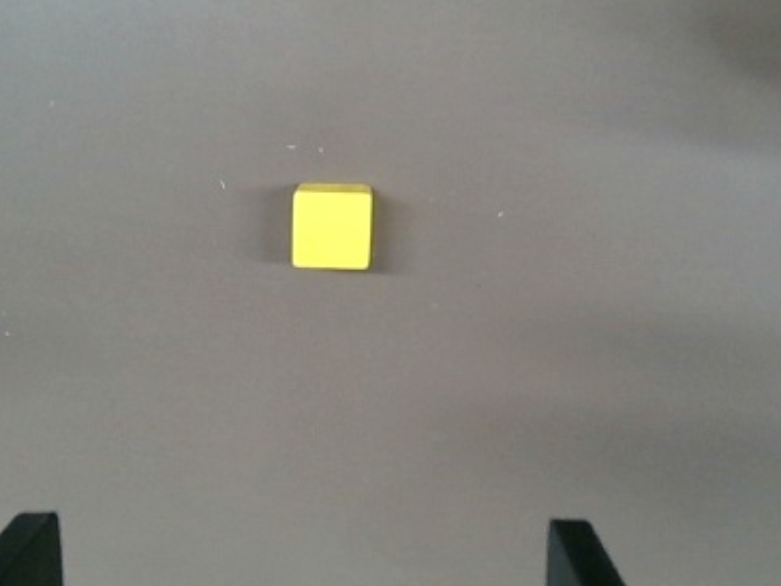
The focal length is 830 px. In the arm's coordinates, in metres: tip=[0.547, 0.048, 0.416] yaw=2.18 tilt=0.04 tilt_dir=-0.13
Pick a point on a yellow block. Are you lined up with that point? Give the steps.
Yellow block: pixel (330, 236)
Where the gripper would land: (361, 245)
Error right in the picture ≈ -0.020 m
Error up in the picture ≈ 0.007 m
Picture right, in the arm's axes = (cos(yaw), sin(yaw)) = (cos(2.18), sin(2.18)) = (-0.572, 0.820)
Picture up, in the arm's axes = (-sin(yaw), cos(yaw)) = (-0.820, -0.572)
Move = error right × picture right + error up × picture up = -0.020 × (-0.572, 0.820) + 0.007 × (-0.820, -0.572) = (0.006, -0.020) m
New position = tip + move = (0.547, 0.048) + (0.006, -0.020) = (0.553, 0.028) m
Length of the move = √(0.006² + (-0.020)²) = 0.021 m
Lined up (within 0.02 m)? 0.021 ≥ 0.02, so no
